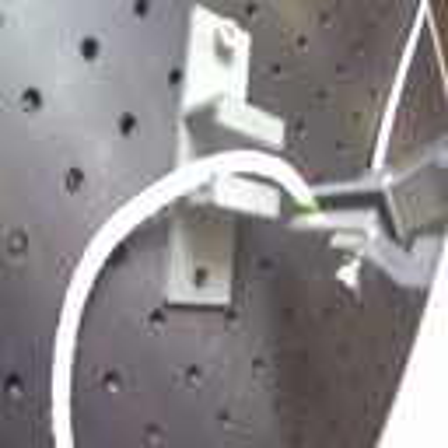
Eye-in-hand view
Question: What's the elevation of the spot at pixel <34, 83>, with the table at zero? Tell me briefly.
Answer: Its height is 0.0 in.

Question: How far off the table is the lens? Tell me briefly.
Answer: It's 4.8 in up.

